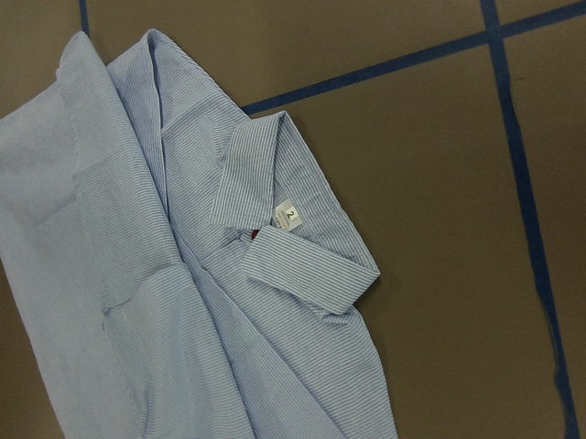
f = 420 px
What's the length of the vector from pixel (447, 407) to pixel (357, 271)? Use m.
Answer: 0.122
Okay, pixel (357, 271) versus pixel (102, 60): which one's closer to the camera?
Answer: pixel (357, 271)
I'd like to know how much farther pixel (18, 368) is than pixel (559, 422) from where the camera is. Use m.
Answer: 0.197
